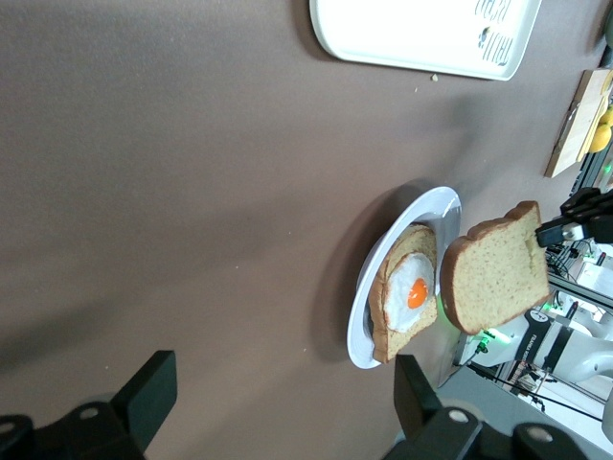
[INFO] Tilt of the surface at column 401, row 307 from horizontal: 11°
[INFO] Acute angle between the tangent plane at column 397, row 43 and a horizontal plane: 1°
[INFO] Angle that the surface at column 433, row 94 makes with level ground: 0°
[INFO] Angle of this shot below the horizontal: 38°
